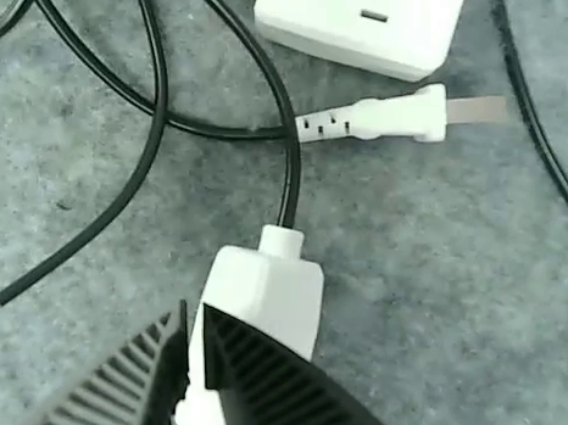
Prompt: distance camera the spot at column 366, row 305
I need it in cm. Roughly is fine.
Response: 16 cm

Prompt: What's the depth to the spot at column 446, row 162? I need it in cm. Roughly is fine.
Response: 16 cm

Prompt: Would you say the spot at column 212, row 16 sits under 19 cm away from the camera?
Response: yes

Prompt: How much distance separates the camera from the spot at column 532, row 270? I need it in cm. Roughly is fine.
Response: 17 cm

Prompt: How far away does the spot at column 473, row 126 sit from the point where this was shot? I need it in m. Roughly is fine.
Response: 0.16 m

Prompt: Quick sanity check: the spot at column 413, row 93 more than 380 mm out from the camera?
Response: no

